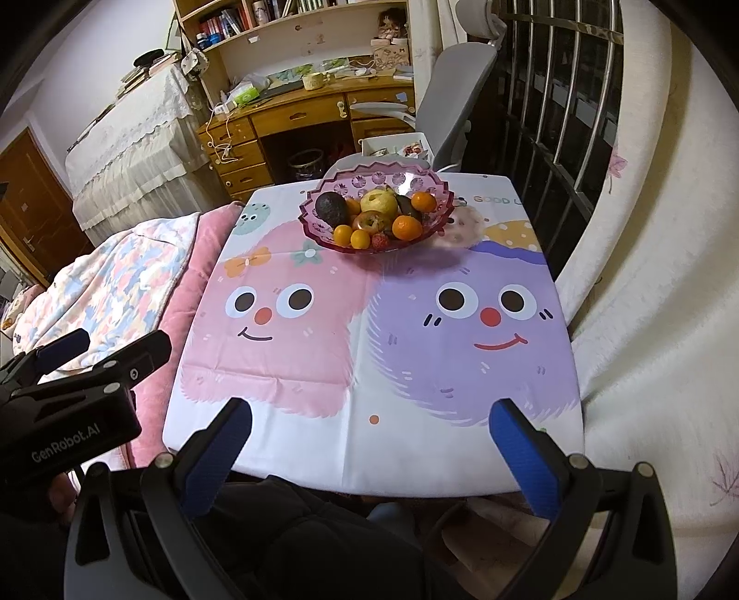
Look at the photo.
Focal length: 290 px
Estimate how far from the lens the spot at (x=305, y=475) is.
12.7 in
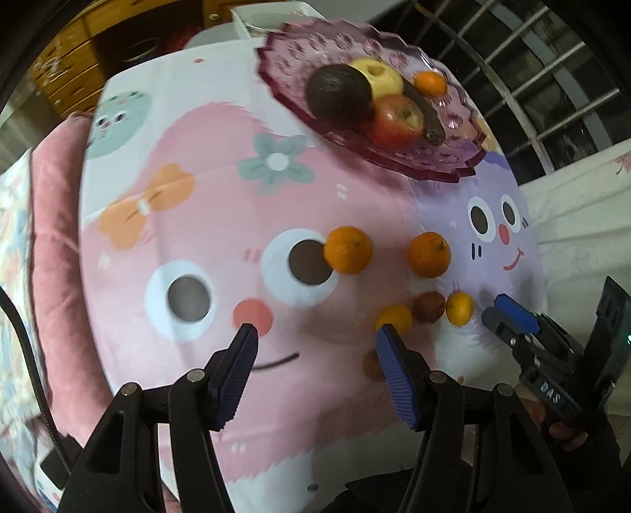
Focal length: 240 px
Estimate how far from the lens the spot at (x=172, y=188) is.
7.6 in
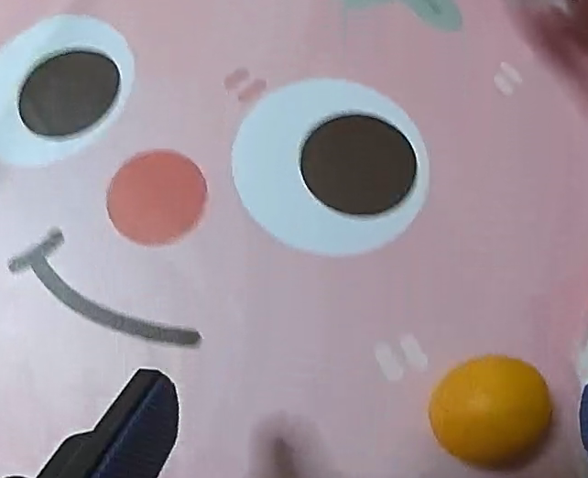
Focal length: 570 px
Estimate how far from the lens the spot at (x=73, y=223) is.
7.0 in
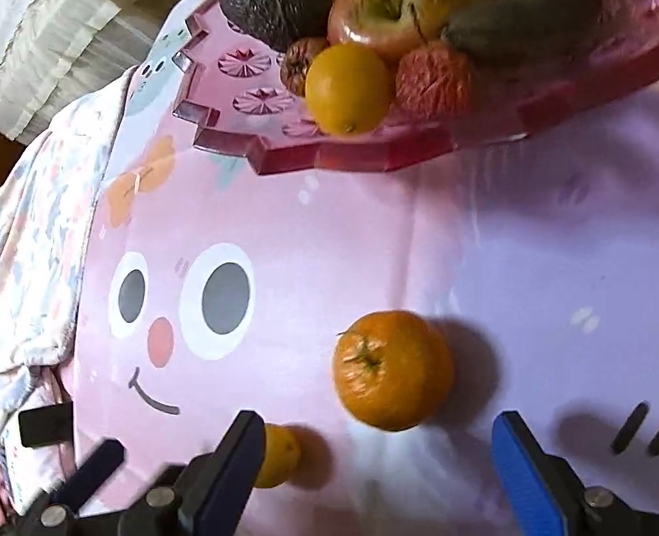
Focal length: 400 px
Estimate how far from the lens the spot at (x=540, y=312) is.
5.3 in
